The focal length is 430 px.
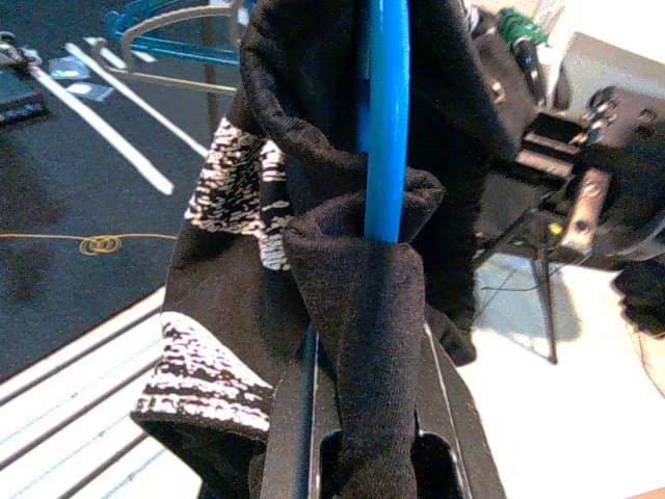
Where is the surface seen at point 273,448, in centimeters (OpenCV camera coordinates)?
(-0.9, 3.0, 6.3)

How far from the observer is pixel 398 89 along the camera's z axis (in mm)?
68

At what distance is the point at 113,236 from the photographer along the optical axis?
1.075 metres

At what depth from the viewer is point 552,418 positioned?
95.5cm

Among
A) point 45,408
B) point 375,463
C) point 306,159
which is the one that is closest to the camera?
point 375,463

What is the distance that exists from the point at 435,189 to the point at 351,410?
0.043 metres

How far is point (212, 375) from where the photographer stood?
115 mm

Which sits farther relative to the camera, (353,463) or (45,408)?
(45,408)

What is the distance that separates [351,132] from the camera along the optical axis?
0.102 metres

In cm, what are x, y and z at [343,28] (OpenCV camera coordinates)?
(0.2, -4.7, 9.0)

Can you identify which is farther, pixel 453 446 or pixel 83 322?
pixel 83 322

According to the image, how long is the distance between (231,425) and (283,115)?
7.4 centimetres

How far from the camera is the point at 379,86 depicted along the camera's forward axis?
0.068m

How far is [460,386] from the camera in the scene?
73mm

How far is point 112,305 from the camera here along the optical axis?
0.958 meters

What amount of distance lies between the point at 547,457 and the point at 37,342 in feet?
3.636

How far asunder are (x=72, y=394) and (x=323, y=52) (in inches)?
37.70

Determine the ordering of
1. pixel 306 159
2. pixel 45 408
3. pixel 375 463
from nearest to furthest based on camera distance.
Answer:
pixel 375 463, pixel 306 159, pixel 45 408

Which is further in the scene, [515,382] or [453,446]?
[515,382]

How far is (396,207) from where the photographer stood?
72 mm

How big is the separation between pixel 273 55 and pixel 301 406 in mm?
72

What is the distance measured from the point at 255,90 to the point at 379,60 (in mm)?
35

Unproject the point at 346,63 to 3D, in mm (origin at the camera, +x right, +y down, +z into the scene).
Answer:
(2, -42, 95)
